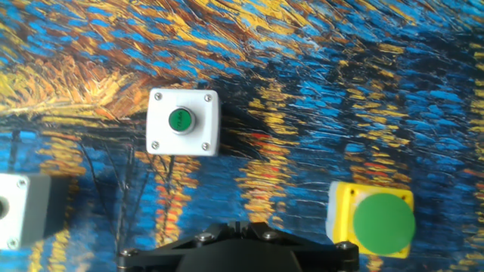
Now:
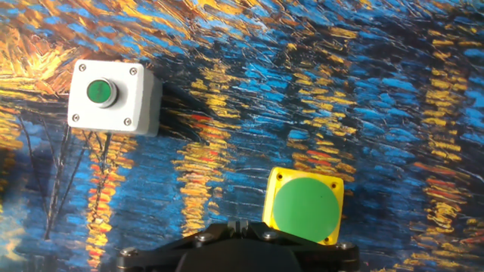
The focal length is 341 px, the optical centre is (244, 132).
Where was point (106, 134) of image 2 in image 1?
[169, 155]
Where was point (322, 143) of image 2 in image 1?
[378, 155]
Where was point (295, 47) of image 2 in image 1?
[347, 64]
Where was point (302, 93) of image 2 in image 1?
[356, 107]
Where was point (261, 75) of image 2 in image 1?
[315, 92]
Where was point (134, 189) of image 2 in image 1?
[200, 207]
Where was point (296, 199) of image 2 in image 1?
[374, 214]
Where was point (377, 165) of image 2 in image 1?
[430, 173]
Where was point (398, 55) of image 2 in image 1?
[443, 68]
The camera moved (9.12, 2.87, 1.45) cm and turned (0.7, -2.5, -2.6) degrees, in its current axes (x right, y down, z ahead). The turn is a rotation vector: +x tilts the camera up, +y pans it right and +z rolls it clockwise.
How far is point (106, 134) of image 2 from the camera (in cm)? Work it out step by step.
Same point in image 1: (169, 155)
Lens distortion: small
Without the rotation = (169, 155) rotated by (-0.7, 2.5, 2.6) degrees = (183, 156)
Parallax in x = 183 - 106 = 77 px
Pixels from centre = 183 - 244 = -61 px
Depth = (focal length * move right - pixels from centre * move ahead) / parallax = (341 * 9.12 - (-61) * 1.45) / 77 = (3109.92 - (-88.45)) / 77 = 3198.37 / 77 = 41.5 cm
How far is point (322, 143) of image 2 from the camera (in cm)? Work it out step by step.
Same point in image 1: (378, 155)
Lens distortion: small
Without the rotation = (378, 155) rotated by (-0.7, 2.5, 2.6) degrees = (394, 166)
Parallax in x = 394 - 322 = 72 px
Pixels from centre = 394 - 244 = 150 px
Depth = (focal length * move right - pixels from centre * move ahead) / parallax = (341 * 9.12 - 150 * 1.45) / 72 = (3109.92 - 217.5) / 72 = 2892.42 / 72 = 40.2 cm
